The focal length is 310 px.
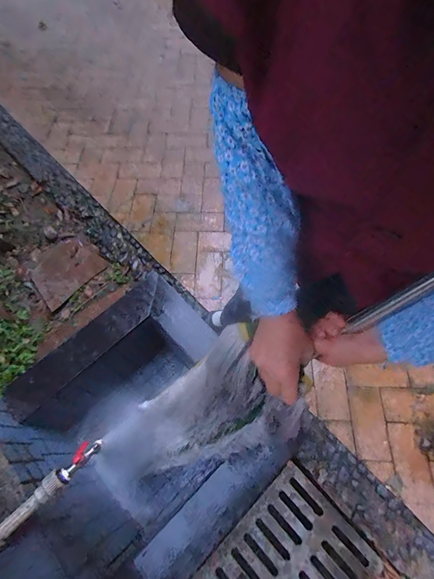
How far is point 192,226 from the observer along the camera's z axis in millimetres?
1464

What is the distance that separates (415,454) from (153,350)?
0.95 m

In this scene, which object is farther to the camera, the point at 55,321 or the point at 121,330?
the point at 55,321

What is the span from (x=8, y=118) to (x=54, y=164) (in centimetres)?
55.8

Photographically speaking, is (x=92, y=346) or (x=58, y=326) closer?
(x=92, y=346)

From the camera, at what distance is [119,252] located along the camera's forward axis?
142.7 cm

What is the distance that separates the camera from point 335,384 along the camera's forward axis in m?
1.11

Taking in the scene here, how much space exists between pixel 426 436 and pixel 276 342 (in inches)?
38.62

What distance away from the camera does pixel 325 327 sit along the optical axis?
0.42 meters

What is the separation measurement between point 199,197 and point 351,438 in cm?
117.5

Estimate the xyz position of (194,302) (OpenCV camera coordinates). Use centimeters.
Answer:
(-9.4, 5.3, 129.0)

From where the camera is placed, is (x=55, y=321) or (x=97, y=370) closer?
(x=97, y=370)

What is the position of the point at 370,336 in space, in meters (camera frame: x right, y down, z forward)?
(0.188, 0.057, 0.382)

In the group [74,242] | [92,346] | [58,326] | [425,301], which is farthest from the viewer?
[74,242]

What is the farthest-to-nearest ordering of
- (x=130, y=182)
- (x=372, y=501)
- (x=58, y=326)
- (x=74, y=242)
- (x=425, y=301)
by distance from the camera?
(x=130, y=182) > (x=74, y=242) > (x=58, y=326) > (x=372, y=501) > (x=425, y=301)

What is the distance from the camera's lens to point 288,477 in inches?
39.87

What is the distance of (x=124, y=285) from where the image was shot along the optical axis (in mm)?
1359

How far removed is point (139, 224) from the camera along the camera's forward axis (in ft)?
4.84

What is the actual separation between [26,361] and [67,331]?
175mm

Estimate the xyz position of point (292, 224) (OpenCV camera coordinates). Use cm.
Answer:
(8.6, -7.4, 35.6)

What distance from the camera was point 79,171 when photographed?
1.64 m

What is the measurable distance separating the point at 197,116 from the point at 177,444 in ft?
5.52

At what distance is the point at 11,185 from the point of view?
158.9 cm
